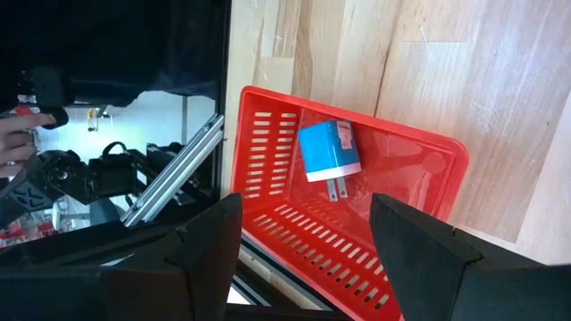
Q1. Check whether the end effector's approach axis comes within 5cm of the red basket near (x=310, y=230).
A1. No

